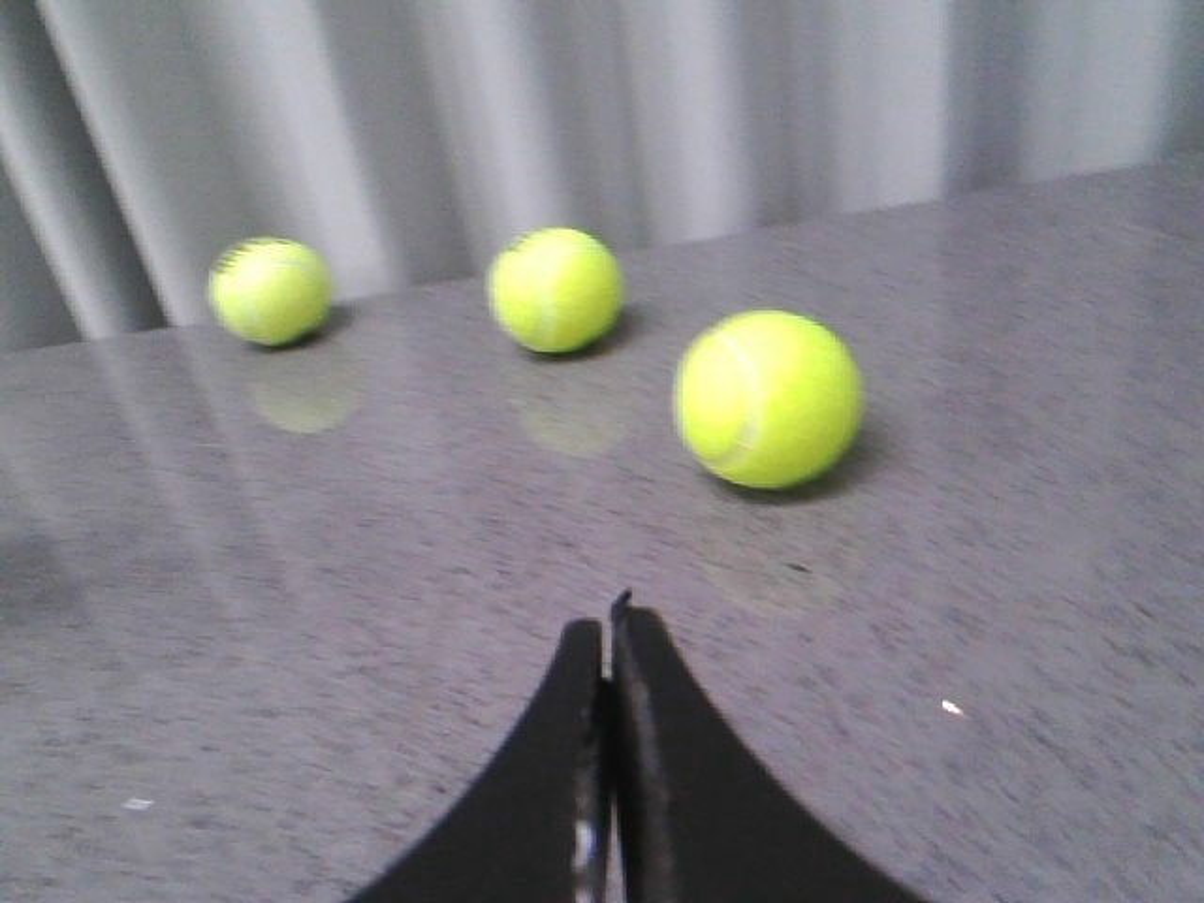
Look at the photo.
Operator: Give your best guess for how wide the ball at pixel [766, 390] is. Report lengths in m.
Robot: 0.068
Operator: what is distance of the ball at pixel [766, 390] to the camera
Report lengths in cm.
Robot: 32.0
